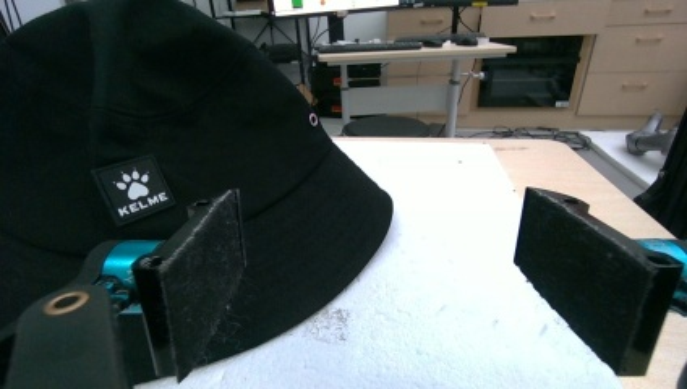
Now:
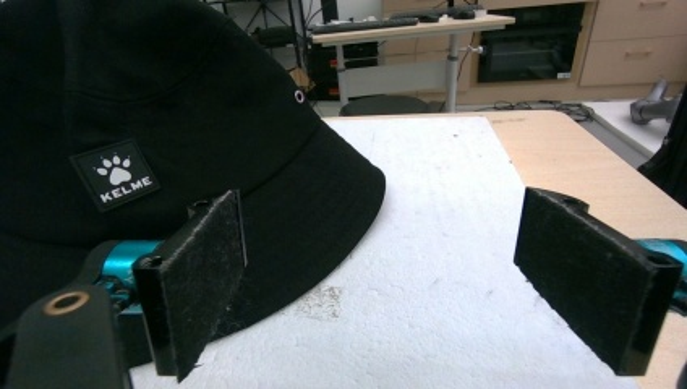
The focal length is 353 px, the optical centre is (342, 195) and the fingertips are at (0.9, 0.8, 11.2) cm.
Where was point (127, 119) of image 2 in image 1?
[147, 135]
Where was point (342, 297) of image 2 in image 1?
[350, 320]
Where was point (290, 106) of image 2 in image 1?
[304, 128]
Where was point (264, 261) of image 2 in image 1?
[274, 281]
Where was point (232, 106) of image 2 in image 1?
[248, 125]
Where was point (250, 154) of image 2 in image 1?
[263, 174]
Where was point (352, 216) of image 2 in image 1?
[360, 239]
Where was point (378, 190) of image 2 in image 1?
[385, 214]
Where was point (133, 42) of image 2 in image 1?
[158, 62]
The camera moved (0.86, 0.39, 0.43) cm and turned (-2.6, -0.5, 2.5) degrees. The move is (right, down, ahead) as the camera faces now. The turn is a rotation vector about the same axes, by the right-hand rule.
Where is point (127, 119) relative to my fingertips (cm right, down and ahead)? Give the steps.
Match in image 1: (147, 135)
Lens distortion: small
Without the rotation = (147, 135) rotated by (2.6, 0.5, -2.5) degrees = (147, 127)
Shift in x = 147 − 127 = 20 px
Pixels from centre = 147 − 342 = -195 px
Depth = (focal length × move right − pixels from centre × move ahead) / shift = (353 × 0.86 − (-195) × 0.43) / 20 = (303.58 − (-83.85)) / 20 = 387.43 / 20 = 19.4 cm
Right of the camera = (x − centre x) × depth / focal length = (127 − 342) × 19.4 / 353 = -11.8 cm
Down from the camera = (y − centre y) × depth / focal length = (119 − 195) × 19.4 / 353 = -4.2 cm
Offset = (right, down, depth) − fingertips = (-11.8, -4.2, 19.4) − (0.9, 0.8, 11.2) = (-12.7, -5.0, 8.2) cm
Between the fingers? no
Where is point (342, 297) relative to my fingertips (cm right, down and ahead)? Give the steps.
Match in image 1: (350, 320)
Lens distortion: small
Without the rotation = (350, 320) rotated by (2.6, 0.5, -2.5) degrees = (358, 302)
Shift in x = 358 − 342 = 16 px
Pixels from centre = 358 − 342 = 16 px
Depth = (focal length × move right − pixels from centre × move ahead) / shift = (353 × 0.86 − 16 × 0.43) / 16 = (303.58 − 6.88) / 16 = 296.7 / 16 = 18.5 cm
Right of the camera = (x − centre x) × depth / focal length = (342 − 342) × 18.5 / 353 = 0.0 cm
Down from the camera = (y − centre y) × depth / focal length = (297 − 195) × 18.5 / 353 = 5.3 cm
Offset = (right, down, depth) − fingertips = (0.0, 5.3, 18.5) − (0.9, 0.8, 11.2) = (-0.9, 4.5, 7.3) cm
Between the fingers? no
